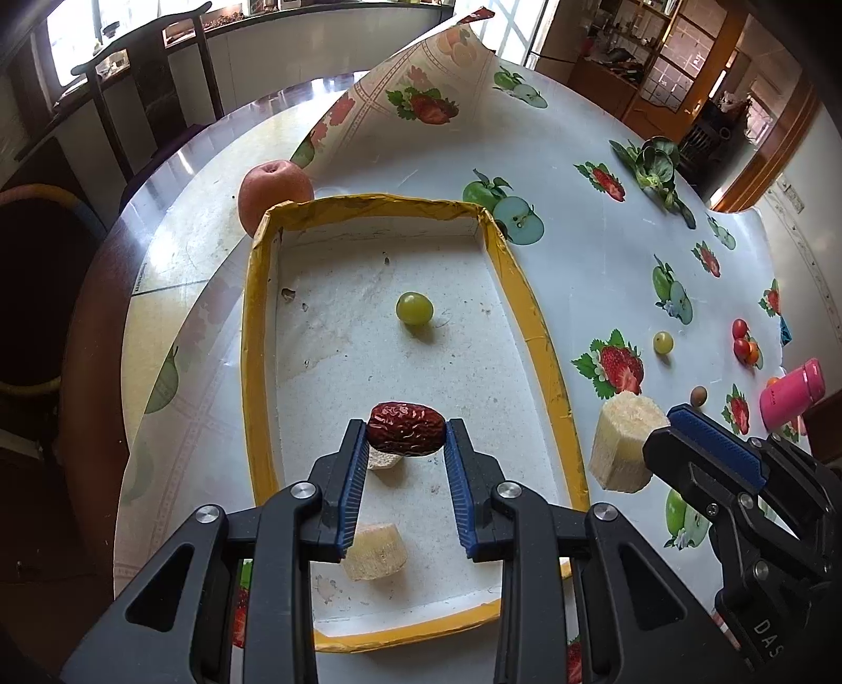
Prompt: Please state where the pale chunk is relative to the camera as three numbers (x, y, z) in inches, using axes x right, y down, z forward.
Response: (-0.6, 4.2, 5.6)

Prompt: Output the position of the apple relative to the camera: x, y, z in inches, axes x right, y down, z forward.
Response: (-4.0, -4.8, 8.7)

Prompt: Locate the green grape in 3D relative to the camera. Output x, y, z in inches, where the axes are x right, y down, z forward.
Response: (10.7, -0.1, 10.3)

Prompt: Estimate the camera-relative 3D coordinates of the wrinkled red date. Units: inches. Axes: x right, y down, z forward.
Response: (0.0, 1.1, 4.4)

